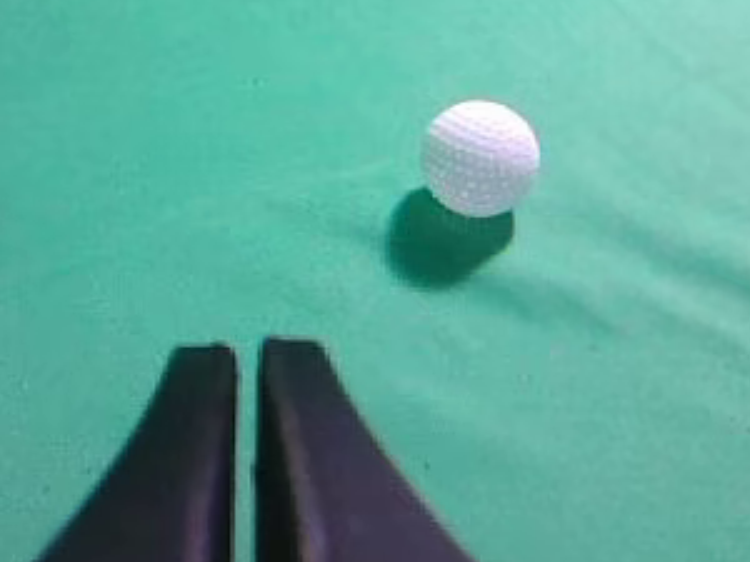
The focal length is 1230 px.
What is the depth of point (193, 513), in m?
0.085
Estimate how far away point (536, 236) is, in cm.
42.6
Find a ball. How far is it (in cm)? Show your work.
Position in the image: (483, 153)
Edge pixels: (423, 158), (538, 158)
Span in the image = 538 - 423 = 115 px
Physical span ≈ 3.8 cm
Depth = focal length * physical span / span in the image = 1230 * 3.8 / 115 = 40.6 cm
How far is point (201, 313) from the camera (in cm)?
41.1
